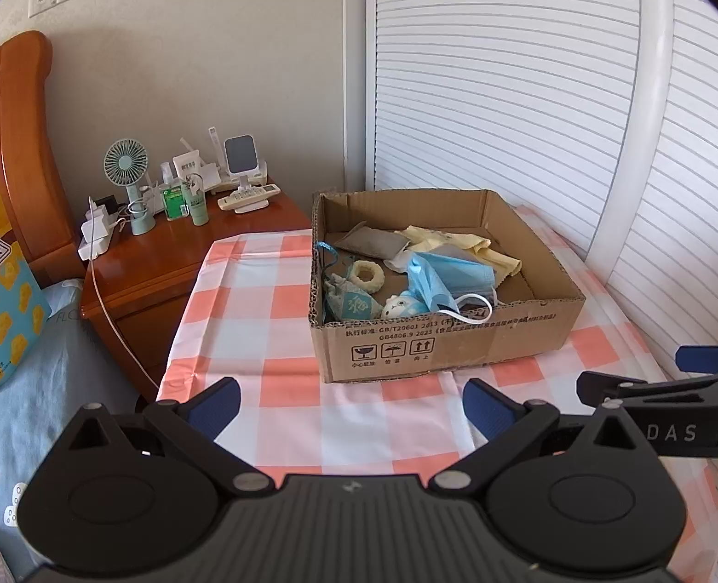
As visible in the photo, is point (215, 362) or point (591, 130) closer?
point (215, 362)

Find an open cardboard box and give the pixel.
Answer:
[447, 340]

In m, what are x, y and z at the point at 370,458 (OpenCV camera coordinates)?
(0.010, 0.133, 0.251)

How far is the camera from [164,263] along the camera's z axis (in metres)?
0.550

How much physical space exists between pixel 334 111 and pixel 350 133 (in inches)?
3.51

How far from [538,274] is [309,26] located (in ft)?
2.820

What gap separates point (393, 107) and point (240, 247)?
618mm

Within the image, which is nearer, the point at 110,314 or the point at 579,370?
the point at 579,370

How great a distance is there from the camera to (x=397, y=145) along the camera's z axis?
0.879 meters

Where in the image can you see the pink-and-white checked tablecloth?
(273, 312)

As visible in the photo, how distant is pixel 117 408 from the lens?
50.3 centimetres

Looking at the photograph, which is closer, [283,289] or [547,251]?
[547,251]

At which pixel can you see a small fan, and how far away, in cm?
[127, 168], 56.4 cm

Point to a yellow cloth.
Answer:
(452, 241)

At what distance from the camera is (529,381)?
30.0 cm

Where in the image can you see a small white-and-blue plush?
[401,306]

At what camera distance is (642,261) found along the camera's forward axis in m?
0.369

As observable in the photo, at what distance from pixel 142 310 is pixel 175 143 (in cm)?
48.0

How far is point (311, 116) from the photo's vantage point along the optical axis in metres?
0.898

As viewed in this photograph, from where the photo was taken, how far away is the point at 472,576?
0.033m

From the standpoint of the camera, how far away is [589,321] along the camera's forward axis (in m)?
0.355

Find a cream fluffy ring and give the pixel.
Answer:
[365,276]

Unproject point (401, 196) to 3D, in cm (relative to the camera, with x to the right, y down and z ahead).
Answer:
(5.8, -13.0, 45.6)
